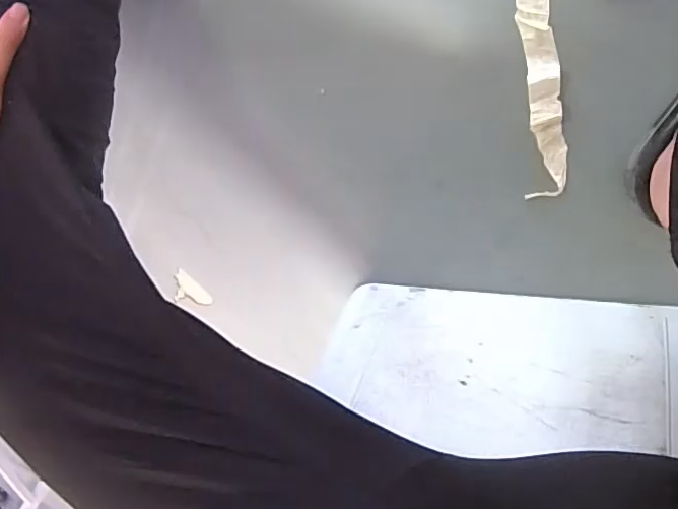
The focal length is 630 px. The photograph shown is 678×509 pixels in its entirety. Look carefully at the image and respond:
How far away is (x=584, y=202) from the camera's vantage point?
19.77 inches

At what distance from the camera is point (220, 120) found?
601mm

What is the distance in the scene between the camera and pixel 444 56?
476 millimetres

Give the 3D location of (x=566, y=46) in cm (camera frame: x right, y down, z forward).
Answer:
(16.9, -15.8, 43.0)

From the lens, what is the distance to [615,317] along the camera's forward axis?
0.538 metres

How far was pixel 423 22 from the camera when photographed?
465mm

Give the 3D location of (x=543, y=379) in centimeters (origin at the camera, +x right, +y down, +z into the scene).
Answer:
(17.3, 10.8, 50.7)

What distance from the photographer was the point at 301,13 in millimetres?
498

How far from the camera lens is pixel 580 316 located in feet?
1.808

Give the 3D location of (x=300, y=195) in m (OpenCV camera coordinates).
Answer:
(-0.039, -0.059, 0.623)

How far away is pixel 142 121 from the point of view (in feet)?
2.087

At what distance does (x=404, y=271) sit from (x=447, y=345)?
0.343 feet

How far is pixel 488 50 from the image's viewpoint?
456mm
